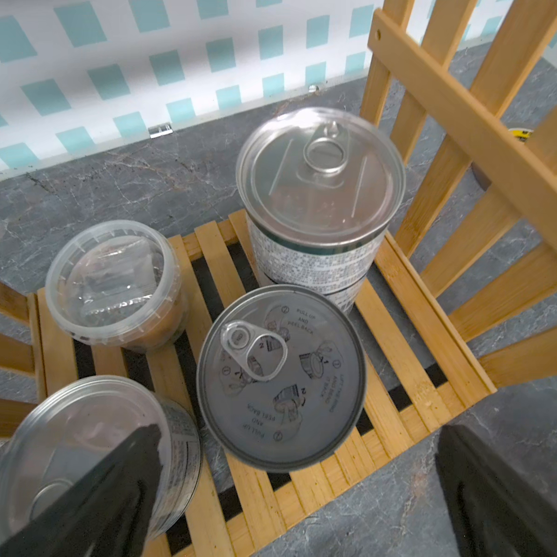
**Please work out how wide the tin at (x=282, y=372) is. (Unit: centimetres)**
7.5cm.

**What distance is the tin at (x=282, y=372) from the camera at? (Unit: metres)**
0.139m.

